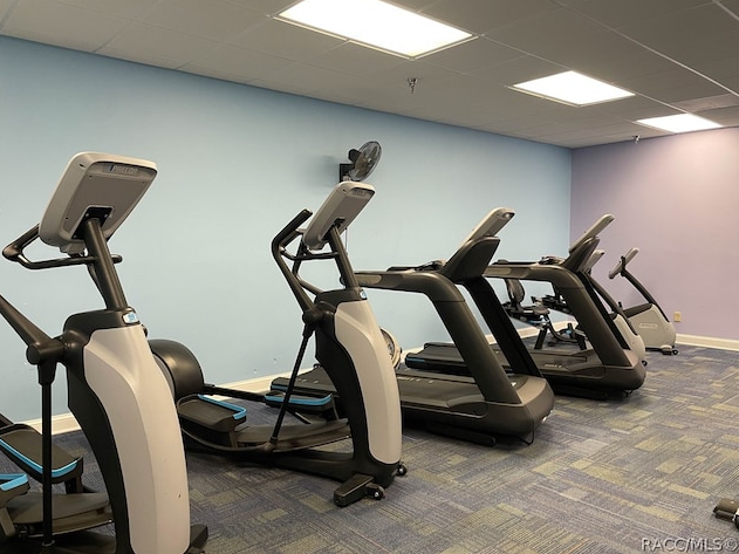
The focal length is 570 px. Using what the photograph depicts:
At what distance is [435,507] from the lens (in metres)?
2.70

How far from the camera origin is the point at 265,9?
3154 millimetres

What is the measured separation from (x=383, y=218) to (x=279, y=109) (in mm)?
1537

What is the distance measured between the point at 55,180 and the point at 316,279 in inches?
89.5

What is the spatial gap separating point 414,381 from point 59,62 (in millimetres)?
3325

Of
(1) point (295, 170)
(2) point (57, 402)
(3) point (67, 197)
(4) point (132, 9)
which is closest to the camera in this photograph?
(3) point (67, 197)

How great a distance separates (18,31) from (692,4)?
12.8ft

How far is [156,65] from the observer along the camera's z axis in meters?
4.10

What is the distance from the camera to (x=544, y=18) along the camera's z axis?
10.7ft

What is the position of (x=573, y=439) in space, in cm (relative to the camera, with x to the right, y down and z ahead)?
(131, 105, 364)

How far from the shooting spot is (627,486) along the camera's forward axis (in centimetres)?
295

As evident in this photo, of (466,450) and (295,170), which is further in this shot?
(295,170)

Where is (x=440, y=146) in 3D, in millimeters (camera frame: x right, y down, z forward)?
(794, -1446, 6283)

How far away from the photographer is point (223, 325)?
4.60 metres

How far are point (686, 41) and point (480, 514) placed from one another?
323 centimetres

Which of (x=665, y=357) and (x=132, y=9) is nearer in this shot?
(x=132, y=9)

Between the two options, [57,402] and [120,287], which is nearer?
[120,287]

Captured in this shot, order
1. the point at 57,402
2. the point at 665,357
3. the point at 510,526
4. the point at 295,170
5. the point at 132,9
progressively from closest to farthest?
1. the point at 510,526
2. the point at 132,9
3. the point at 57,402
4. the point at 295,170
5. the point at 665,357

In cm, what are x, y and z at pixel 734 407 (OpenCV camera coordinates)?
(280, 100, 434)

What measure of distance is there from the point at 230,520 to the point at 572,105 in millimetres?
4771

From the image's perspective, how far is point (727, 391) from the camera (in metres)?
4.79

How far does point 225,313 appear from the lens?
15.2 ft

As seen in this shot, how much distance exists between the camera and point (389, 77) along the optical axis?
4.47 meters
